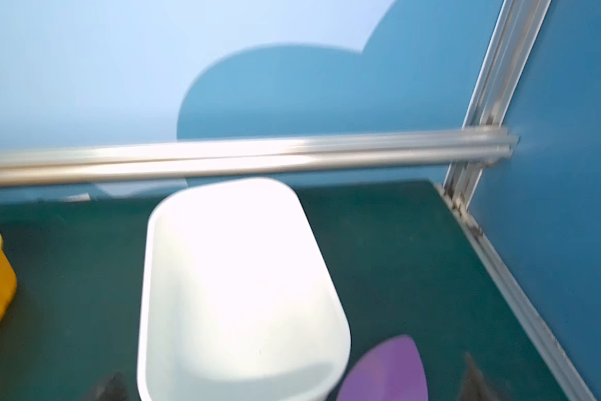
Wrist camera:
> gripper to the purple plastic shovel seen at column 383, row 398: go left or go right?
right
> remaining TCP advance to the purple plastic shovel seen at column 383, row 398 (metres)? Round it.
about 0.14 m
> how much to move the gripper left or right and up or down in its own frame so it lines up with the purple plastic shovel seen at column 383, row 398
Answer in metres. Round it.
right 0.08 m, down 0.19 m
